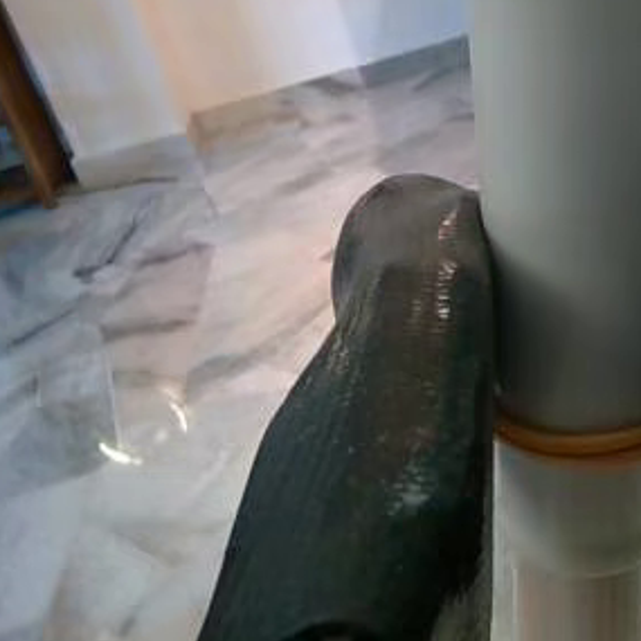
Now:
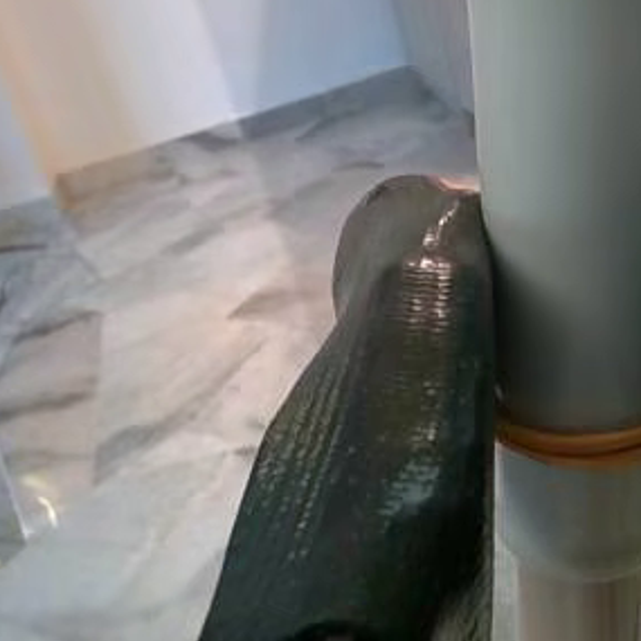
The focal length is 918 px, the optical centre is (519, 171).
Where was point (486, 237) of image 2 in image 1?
on the gripper
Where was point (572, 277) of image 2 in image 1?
moved
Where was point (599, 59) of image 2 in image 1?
moved
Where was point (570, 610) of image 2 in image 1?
on the gripper
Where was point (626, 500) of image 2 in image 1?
on the gripper
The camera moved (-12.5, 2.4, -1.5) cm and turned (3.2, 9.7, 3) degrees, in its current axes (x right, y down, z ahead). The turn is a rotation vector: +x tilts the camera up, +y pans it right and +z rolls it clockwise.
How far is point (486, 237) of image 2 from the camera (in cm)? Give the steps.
Match in image 1: it moves with the camera, so can't triangulate
Estimated depth ≈ 8.3 cm
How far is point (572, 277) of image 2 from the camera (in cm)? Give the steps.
Match in image 1: it moved, so can't triangulate
Estimated depth ≈ 8.0 cm
